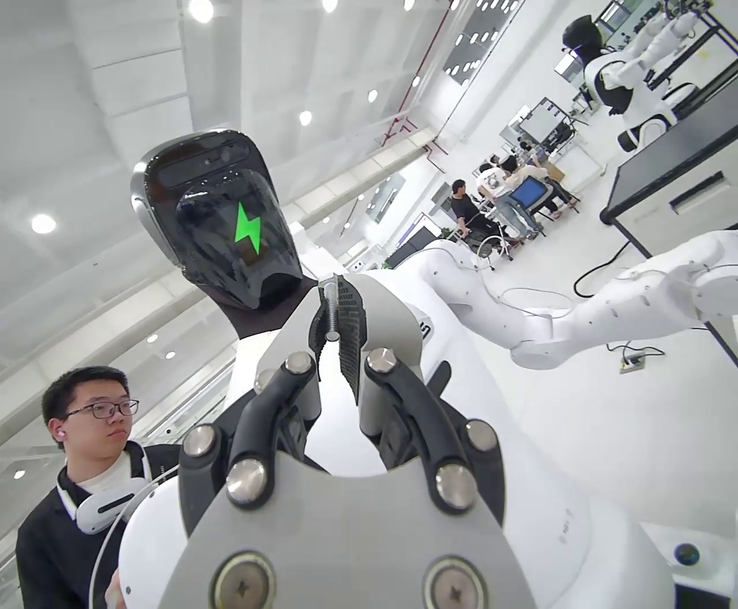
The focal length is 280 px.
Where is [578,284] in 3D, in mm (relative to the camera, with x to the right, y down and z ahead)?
(1755, -66, 2105)

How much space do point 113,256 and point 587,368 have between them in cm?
544.9

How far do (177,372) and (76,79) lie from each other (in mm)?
4656

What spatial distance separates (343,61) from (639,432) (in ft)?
19.03

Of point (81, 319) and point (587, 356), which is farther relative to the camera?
point (81, 319)

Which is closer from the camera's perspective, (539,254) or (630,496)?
(630,496)

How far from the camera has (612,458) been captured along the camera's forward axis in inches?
40.31

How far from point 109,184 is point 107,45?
1.56 m

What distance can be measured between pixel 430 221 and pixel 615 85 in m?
5.31

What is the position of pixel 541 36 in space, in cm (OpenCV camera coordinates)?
(337.3, -465.5, 456.0)

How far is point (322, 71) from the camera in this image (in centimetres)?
437.5

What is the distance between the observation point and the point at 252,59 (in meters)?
3.51

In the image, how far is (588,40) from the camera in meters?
1.26

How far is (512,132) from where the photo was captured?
5307 millimetres

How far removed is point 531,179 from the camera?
301.0cm

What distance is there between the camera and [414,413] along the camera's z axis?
2.85 inches

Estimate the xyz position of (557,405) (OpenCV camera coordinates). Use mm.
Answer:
(1115, 624, 1467)

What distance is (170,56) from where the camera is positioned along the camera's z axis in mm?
2965

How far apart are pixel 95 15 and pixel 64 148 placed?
4.514 feet

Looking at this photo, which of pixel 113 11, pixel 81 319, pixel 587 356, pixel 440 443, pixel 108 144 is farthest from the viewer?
pixel 81 319

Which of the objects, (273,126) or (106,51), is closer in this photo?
(106,51)

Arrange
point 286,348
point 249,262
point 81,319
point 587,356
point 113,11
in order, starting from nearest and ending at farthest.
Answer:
point 286,348
point 249,262
point 587,356
point 113,11
point 81,319

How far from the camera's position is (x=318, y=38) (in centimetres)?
389.9
